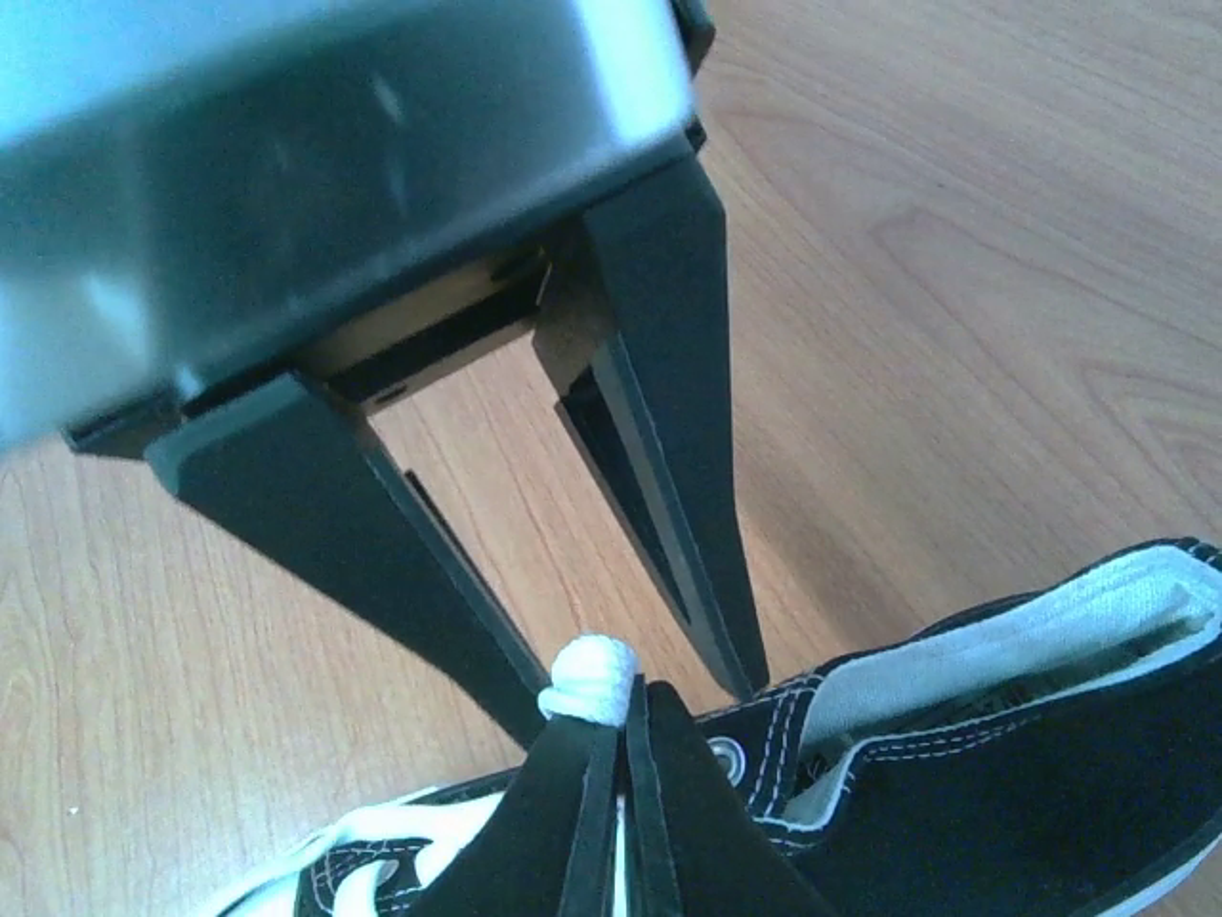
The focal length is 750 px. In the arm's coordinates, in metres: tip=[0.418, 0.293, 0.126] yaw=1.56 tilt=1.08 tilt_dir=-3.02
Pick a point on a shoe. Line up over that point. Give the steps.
Shoe: at (1016, 759)
Where the gripper would land: (620, 722)
Gap right in the picture ≈ 0.062 m
Gap up in the picture ≈ 0.010 m, after correcting for the viewing angle (in raw pixels, the point is below the landing spot)
Picture right, in the arm's axes = (cos(yaw), sin(yaw)) = (cos(1.56), sin(1.56)) = (0.011, 1.000)
Picture up, in the arm's axes = (-sin(yaw), cos(yaw)) = (-1.000, 0.011)
Move = gap right × picture right + gap up × picture up = 0.062 × (0.011, 1.000) + 0.010 × (-1.000, 0.011) = (-0.009, 0.062) m
Goal = tip + move = (0.418, 0.293) + (-0.009, 0.062) = (0.409, 0.355) m
Distance to move = √((-0.009)² + 0.062²) = 0.063 m
Lined up before the move (within 0.02 m)? 0.063 ≥ 0.02, so no
